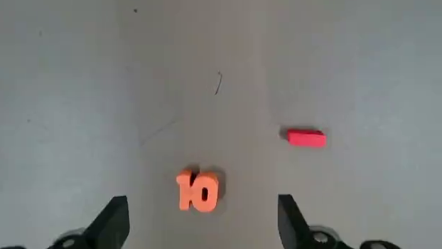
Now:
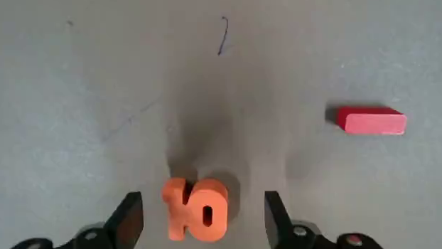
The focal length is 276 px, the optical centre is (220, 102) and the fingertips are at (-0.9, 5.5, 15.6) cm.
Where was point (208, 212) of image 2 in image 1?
[205, 192]
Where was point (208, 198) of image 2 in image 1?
[205, 183]
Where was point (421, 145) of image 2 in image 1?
[338, 155]
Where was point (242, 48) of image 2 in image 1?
[229, 91]
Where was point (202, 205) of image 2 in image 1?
[201, 187]
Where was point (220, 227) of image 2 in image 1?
[213, 202]
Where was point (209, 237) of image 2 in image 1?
[206, 208]
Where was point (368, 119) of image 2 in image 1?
[304, 137]
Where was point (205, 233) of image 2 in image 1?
[203, 206]
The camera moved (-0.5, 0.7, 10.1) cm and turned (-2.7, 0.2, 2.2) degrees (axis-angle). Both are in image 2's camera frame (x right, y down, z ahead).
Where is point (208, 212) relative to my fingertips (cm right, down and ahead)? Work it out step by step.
Same point in image 1: (205, 192)
Lens distortion: small
With the camera's turn undone = (205, 192) rotated by (2.7, -0.2, -2.2) degrees = (207, 178)
Parallax in y = 178 − 212 = -34 px
Pixels from centre = 178 − 102 = 76 px
Depth = (focal length × move down − pixels from centre × move ahead) / parallax = (276 × 0.7 − 76 × 10.1) / (-34) = (193.2 − 767.6) / (-34) = -574.4 / (-34) = 16.9 cm
Right of the camera = (x − centre x) × depth / focal length = (208 − 220) × 16.9 / 276 = -0.7 cm
Down from the camera = (y − centre y) × depth / focal length = (212 − 102) × 16.9 / 276 = 6.7 cm
Offset = (right, down, depth) − fingertips = (-0.7, 6.7, 16.9) − (-0.9, 5.5, 15.6) = (0.2, 1.2, 1.3) cm
Is that point where the fingertips would close? maybe
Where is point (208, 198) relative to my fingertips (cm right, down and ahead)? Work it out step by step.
Same point in image 1: (205, 183)
Lens distortion: small, but there's too little parallax to triangulate reliably
Estimated depth ≈ 16.2 cm
Right of the camera = (x − centre x) × depth / focal length = (208 − 220) × 16.2 / 276 = -0.7 cm
Down from the camera = (y − centre y) × depth / focal length = (198 − 102) × 16.2 / 276 = 5.6 cm
Offset = (right, down, depth) − fingertips = (-0.7, 5.6, 16.2) − (-0.9, 5.5, 15.6) = (0.2, 0.1, 0.6) cm
Is that point where the fingertips would close? maybe
